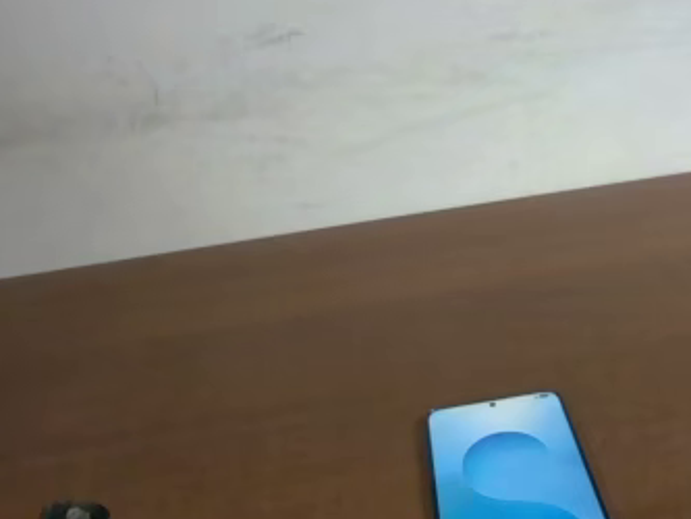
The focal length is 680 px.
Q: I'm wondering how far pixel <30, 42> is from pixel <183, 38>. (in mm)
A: It comes to 120 mm.
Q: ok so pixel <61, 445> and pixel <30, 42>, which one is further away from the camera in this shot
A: Pixel <30, 42>, I'd say.
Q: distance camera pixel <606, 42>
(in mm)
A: About 564 mm.
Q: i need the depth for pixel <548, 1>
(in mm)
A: About 552 mm from the camera.
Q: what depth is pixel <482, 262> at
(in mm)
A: I'd estimate 526 mm.
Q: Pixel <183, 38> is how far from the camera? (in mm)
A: The depth is 579 mm.
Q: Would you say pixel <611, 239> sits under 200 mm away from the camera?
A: no
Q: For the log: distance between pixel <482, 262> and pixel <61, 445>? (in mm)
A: 315 mm
